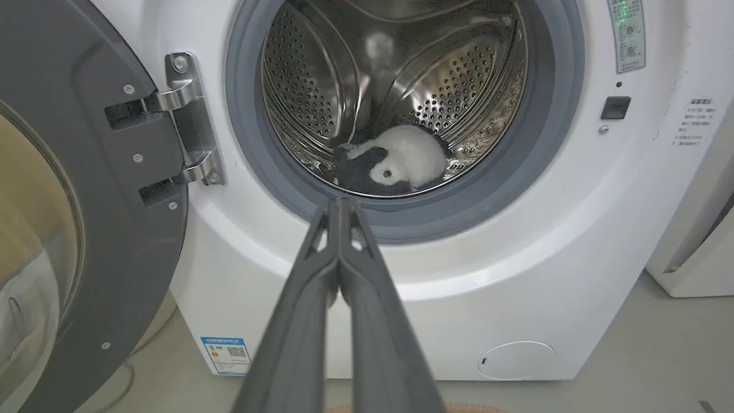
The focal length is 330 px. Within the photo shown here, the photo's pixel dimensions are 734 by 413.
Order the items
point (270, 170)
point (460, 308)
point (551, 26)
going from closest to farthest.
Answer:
point (551, 26) → point (270, 170) → point (460, 308)

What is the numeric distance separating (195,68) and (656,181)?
472mm

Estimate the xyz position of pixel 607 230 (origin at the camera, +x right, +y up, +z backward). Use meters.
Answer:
(0.268, -0.027, -0.384)

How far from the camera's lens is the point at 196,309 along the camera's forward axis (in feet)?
1.521

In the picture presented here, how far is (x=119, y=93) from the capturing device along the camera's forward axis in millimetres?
240

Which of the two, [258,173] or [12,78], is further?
[258,173]

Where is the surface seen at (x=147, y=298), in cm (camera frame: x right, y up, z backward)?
(-22.5, -9.4, -32.4)

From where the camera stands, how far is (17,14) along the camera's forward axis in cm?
18.0

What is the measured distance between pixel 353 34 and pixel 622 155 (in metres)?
0.475

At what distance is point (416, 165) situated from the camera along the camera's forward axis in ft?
1.915

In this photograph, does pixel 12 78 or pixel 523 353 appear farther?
pixel 523 353

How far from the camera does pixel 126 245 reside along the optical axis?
0.944ft

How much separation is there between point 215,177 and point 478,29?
0.545 meters

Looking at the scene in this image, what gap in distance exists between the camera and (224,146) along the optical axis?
0.344 meters

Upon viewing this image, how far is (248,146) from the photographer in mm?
343

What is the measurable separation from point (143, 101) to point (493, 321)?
48.9 centimetres

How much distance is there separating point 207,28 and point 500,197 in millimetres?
344

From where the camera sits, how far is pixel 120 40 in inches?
9.40

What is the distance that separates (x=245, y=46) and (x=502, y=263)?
15.08 inches

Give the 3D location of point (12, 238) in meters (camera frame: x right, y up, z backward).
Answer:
(-0.206, -0.019, -0.172)

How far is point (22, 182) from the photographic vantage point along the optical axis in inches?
7.64

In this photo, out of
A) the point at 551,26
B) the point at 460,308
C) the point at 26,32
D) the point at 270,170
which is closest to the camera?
the point at 26,32

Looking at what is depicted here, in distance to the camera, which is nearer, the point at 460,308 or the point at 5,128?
the point at 5,128
